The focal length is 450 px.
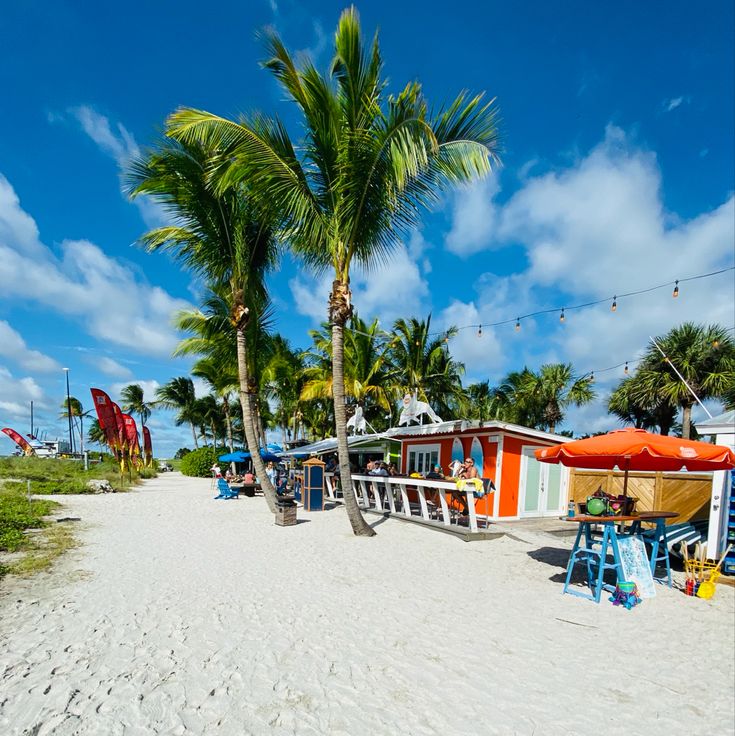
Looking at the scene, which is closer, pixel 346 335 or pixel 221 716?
pixel 221 716

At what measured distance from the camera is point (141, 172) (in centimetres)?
1158

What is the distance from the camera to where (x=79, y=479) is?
20.5 metres

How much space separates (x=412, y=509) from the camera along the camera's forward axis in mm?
13727

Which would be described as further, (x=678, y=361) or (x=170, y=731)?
(x=678, y=361)

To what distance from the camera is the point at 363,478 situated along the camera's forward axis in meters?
13.4

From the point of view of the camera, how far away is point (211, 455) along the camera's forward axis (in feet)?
105

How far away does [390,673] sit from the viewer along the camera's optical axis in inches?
150

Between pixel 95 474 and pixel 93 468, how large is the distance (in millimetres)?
4840

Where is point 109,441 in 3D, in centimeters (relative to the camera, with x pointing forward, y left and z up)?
(2188, 1263, -360)

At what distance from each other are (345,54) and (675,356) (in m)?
19.1

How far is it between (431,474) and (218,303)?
10720 mm

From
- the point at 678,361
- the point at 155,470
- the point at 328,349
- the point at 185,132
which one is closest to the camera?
the point at 185,132

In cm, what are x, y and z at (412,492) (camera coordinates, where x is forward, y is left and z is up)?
(1538, -155, -429)

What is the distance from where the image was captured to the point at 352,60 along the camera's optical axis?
8898 mm

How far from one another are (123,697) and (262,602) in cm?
229

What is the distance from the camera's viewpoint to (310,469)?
13.9 m

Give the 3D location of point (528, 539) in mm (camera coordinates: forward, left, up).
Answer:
(10039, -3618, -3854)

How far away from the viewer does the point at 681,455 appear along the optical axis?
6102 mm

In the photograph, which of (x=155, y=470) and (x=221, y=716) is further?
(x=155, y=470)

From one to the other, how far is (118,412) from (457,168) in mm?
20566

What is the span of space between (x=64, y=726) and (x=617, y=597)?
244 inches

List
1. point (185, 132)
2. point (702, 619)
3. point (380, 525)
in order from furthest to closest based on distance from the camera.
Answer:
point (380, 525), point (185, 132), point (702, 619)
